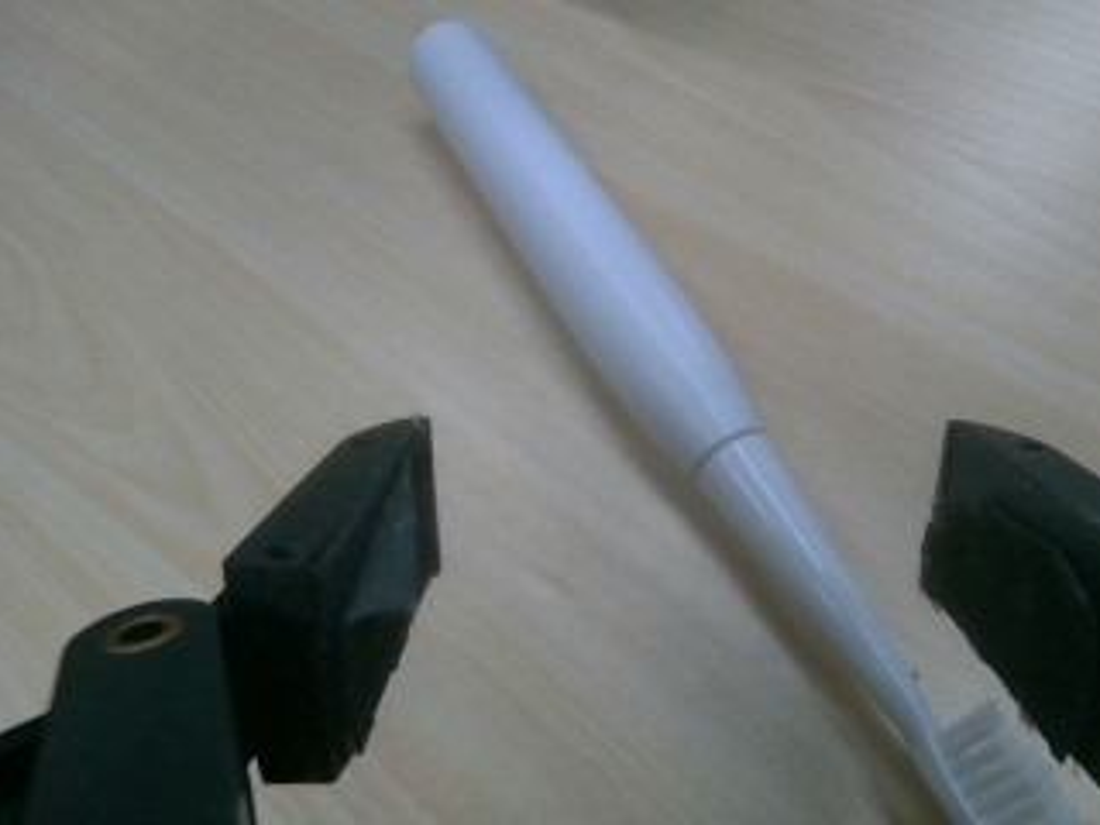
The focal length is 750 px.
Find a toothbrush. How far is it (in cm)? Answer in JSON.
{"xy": [617, 300], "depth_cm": 16.1}
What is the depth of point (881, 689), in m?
0.13
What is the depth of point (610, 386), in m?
0.17
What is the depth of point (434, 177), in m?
0.21
